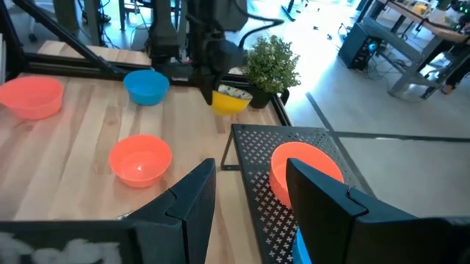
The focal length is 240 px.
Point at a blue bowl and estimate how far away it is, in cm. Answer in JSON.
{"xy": [145, 83], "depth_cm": 69.4}
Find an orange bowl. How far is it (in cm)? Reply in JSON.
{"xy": [141, 153], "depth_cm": 52.5}
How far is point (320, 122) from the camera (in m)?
2.380
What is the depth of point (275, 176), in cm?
35.5
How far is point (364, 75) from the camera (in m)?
3.462
